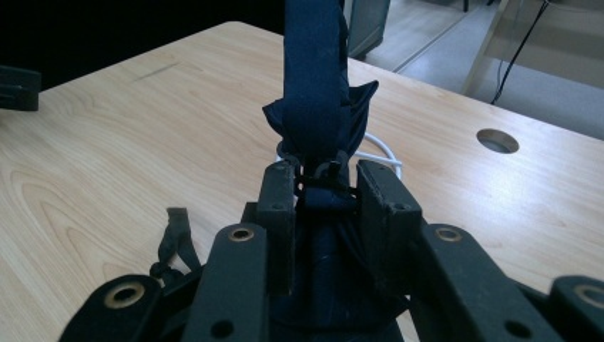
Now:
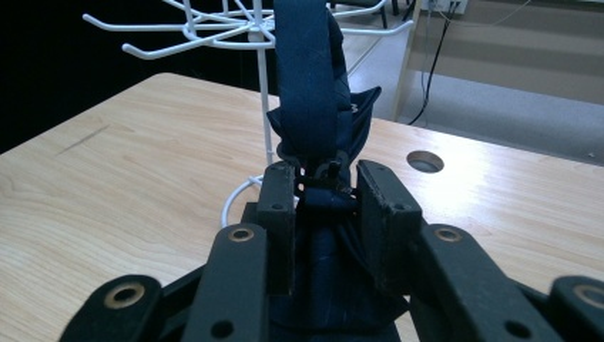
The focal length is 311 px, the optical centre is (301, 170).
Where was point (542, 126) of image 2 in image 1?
out of view
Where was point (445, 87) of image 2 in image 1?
[523, 83]
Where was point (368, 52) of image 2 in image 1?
[441, 35]
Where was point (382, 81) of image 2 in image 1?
[452, 68]
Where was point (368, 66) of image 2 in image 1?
[438, 50]
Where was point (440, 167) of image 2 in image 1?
[514, 149]
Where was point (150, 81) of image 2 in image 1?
[221, 28]
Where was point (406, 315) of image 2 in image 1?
hidden
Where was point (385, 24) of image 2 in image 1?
[466, 7]
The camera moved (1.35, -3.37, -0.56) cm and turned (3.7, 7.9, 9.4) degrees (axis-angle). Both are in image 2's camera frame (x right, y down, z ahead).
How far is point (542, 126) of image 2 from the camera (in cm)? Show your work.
Same point in image 1: out of view, so can't triangulate
Depth by eye ≈ 164.0 cm
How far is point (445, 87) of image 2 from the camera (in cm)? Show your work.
Same point in image 1: (523, 83)
Lens distortion: small
With the camera's turn undone = (523, 83) rotated by (-3.7, -7.9, -9.4) degrees = (447, 82)
Shift in y = 82 - 87 = -5 px, too small to triangulate
Depth by eye ≈ 195.4 cm
